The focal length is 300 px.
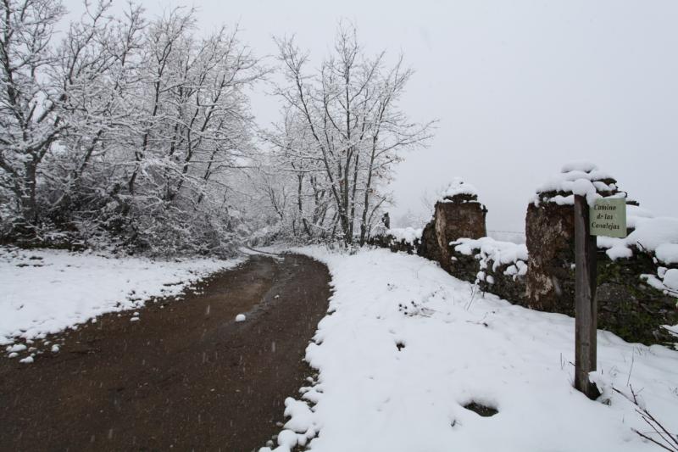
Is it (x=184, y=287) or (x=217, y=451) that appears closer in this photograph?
(x=217, y=451)

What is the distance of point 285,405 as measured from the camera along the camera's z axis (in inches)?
150

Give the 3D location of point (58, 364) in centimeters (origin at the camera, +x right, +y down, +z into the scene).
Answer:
(-439, 216, 466)

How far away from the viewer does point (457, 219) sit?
29.1 feet

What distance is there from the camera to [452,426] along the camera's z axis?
117 inches

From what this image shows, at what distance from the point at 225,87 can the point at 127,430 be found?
52.2 feet

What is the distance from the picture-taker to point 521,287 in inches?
225

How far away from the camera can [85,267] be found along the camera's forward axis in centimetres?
871

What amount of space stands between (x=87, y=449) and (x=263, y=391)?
187 centimetres

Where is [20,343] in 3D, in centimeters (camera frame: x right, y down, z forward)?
(-541, 199, 507)

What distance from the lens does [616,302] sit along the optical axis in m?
4.20

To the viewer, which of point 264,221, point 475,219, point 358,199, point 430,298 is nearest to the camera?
point 430,298

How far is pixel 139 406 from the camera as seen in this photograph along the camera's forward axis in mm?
3742

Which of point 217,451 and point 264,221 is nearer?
point 217,451

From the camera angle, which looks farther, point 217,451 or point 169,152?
point 169,152

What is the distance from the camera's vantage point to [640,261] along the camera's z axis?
3990mm

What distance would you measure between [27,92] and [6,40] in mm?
1576

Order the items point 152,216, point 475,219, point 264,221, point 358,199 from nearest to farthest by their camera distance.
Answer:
1. point 475,219
2. point 152,216
3. point 358,199
4. point 264,221

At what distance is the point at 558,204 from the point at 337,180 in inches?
520

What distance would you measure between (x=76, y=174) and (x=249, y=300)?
8.21 metres

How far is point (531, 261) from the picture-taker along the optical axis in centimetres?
543

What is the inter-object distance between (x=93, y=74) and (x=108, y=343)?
9.87 meters

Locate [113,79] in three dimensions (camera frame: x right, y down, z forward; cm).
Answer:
(-822, -535, 1089)
